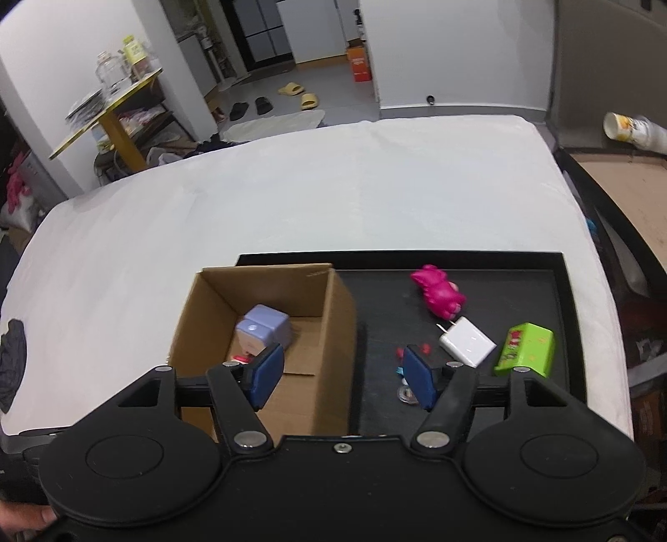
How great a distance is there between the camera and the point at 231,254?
46.8 cm

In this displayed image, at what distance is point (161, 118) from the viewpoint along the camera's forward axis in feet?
4.40

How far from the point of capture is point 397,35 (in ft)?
3.56

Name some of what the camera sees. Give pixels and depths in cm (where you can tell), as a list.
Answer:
- dark cloth [12,367]
- black tray [521,292]: 31.8 cm
- lilac cube [262,329]: 30.4 cm
- white charger [466,341]: 28.7 cm
- green box [525,350]: 24.2 cm
- open cardboard box [333,317]: 25.7 cm

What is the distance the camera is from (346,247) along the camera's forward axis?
0.42 meters

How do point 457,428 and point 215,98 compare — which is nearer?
point 457,428

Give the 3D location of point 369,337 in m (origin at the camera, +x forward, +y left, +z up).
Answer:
(0.336, -0.028, -0.066)

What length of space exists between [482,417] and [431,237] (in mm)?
239

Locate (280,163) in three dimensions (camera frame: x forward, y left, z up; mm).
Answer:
(591, 126, 230)

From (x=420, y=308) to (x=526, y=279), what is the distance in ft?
0.45

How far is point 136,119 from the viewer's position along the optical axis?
1.30 meters

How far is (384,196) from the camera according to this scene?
0.47 metres

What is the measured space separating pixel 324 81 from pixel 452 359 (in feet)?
7.56

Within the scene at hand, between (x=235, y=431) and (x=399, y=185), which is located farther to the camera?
(x=399, y=185)

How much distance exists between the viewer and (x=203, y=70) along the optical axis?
90.85 inches

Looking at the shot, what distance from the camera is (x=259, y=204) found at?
527mm

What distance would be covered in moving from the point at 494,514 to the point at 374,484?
22 mm

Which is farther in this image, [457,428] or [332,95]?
[332,95]
